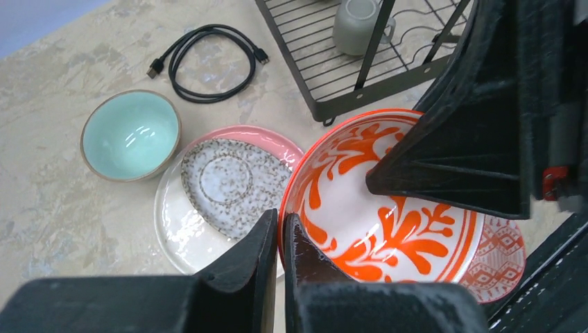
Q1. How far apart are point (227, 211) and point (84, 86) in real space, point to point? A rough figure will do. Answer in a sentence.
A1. The distance of point (227, 211) from point (84, 86) is about 31 cm.

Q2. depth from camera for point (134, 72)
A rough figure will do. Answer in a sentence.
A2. From the lens, point (134, 72) is about 46 cm away.

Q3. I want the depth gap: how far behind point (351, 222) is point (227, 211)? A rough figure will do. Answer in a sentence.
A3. How much farther point (227, 211) is than point (351, 222) from the camera: 19 cm.

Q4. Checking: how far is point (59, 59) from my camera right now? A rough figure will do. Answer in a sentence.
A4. The range from the camera to point (59, 59) is 47 cm.

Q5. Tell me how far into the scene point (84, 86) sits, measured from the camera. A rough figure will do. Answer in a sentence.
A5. The distance from the camera to point (84, 86) is 45 cm.

